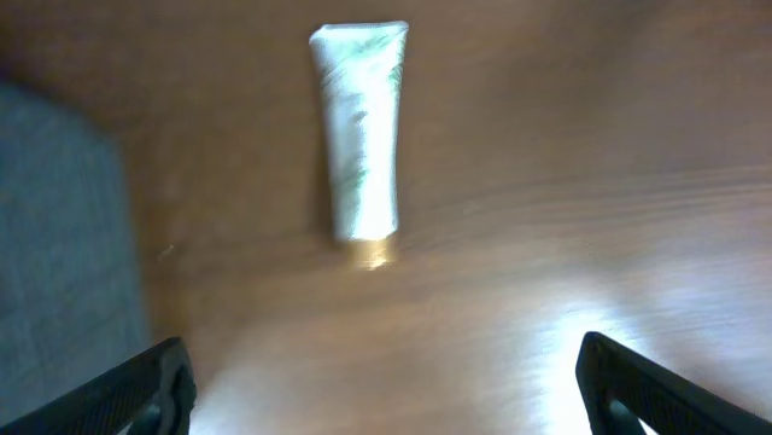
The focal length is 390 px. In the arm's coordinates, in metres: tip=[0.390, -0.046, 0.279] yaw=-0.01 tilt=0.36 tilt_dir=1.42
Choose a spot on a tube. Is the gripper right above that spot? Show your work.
Tube: at (357, 50)
Spot straight below the gripper: (371, 230)
Gap right in the image ~ -0.013 m
Gap up in the image ~ 0.156 m
Image right, in the arm's axes = (cos(yaw), sin(yaw)) = (cos(-0.01), sin(-0.01)) = (1.000, -0.010)
Image up, in the arm's axes = (-sin(yaw), cos(yaw)) = (0.010, 1.000)
Move = gap right * image right + gap up * image up = -0.013 * (1.000, -0.010) + 0.156 * (0.010, 1.000) = (-0.011, 0.156) m
Goal = tip + move = (0.390, -0.046) + (-0.011, 0.156) = (0.379, 0.110) m
Distance to move = sqrt((-0.011)**2 + 0.156**2) = 0.156 m
Lined up (within 0.02 m)? 0.156 >= 0.02, so no
